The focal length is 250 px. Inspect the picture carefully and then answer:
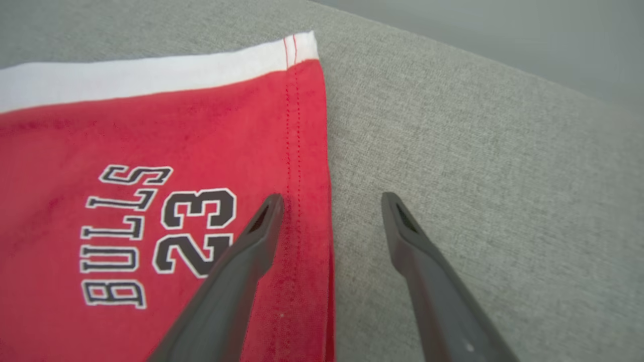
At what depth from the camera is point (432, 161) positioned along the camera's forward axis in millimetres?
132

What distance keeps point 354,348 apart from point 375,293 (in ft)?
0.080

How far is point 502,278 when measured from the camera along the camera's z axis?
0.113 metres

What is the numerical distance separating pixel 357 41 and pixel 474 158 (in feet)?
0.327

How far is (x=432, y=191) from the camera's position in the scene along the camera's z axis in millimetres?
127

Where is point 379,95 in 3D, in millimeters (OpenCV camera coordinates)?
(34, -50, 146)

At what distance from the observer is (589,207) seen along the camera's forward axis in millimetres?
123

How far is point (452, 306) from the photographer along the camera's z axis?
6.2cm

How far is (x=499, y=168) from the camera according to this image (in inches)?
5.15

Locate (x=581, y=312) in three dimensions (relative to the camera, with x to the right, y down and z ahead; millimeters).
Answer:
(120, 61, 108)

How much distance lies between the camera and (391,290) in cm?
11.2

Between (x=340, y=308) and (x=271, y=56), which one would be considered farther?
(x=271, y=56)

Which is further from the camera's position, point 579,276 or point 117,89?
point 117,89

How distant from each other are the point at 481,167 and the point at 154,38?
21.1 centimetres

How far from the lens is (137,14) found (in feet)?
0.545

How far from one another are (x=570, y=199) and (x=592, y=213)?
0.041 ft

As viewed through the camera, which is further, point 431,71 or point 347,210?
point 431,71

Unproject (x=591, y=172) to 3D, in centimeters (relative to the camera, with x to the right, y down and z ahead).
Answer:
(14.8, -0.4, 13.0)

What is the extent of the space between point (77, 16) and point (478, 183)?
282mm

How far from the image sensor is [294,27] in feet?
0.533
